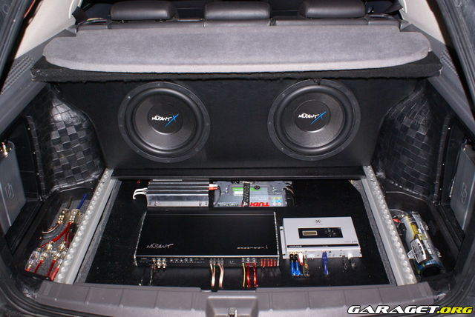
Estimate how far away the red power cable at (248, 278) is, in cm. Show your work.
Edges: (247, 265), (248, 287)
Actual size ≈ 6.3 cm
Size in the image = √((248 - 247)² + (287 - 265)²) = 22 px
Focal length ≈ 400 px
Depth = focal length × actual size / size in the image = 400 × 6.3 / 22 = 114.5 cm
